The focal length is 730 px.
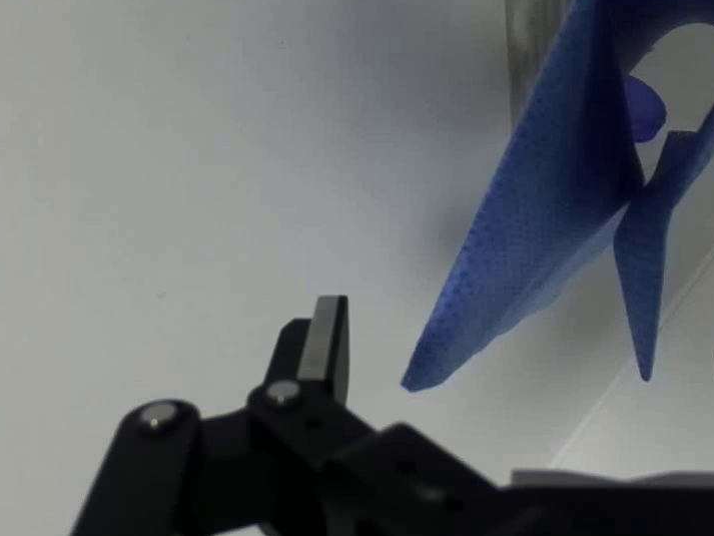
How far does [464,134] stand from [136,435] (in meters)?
0.25

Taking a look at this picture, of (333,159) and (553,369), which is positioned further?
(553,369)

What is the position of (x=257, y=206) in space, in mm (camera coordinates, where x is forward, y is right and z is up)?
(289, -38, 24)

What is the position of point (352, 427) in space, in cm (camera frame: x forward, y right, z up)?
(10.9, 0.0, -2.3)

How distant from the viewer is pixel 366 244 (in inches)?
12.95

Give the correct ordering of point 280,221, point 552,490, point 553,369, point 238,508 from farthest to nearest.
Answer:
point 553,369 > point 280,221 > point 238,508 > point 552,490

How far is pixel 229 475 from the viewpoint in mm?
114

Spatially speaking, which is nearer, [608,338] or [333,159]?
[333,159]

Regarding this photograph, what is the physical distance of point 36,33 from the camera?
0.22m

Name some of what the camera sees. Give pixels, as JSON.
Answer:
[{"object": "cloth", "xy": [543, 207]}]

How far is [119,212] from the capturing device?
10.18 inches

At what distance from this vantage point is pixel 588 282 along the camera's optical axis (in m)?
0.45

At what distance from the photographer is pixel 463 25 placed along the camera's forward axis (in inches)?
11.92

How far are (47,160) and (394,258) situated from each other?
158 millimetres

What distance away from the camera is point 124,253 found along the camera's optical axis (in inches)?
10.50

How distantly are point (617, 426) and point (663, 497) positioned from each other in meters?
0.47

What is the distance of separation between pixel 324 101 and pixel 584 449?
0.37 m

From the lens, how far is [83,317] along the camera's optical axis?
26.9 cm
